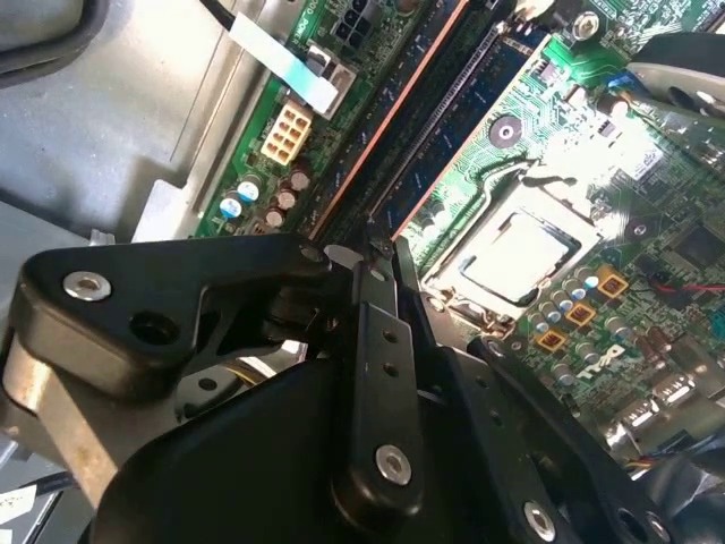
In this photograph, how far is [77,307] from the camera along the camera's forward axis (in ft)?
0.21

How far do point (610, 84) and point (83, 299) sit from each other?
15.5 centimetres

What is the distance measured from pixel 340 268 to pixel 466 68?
7.7cm

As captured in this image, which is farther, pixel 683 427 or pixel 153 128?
pixel 683 427

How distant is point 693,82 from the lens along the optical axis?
0.11m

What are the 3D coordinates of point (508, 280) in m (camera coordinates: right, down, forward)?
(0.063, 0.004, 0.192)

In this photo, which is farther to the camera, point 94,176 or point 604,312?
point 604,312

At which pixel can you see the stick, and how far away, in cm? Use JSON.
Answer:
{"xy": [452, 107], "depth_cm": 14.7}

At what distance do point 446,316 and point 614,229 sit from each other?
4.22 inches

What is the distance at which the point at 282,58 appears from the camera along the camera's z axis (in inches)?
5.15

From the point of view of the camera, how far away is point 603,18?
0.14 meters

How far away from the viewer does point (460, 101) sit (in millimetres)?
145

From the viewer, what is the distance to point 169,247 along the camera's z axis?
8.8cm

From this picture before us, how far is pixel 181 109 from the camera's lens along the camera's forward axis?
171mm

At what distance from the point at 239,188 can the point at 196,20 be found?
0.195ft

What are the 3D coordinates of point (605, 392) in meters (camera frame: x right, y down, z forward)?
(0.131, 0.065, 0.239)

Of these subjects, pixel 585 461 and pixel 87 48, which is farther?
pixel 87 48

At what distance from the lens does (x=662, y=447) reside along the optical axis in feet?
0.69
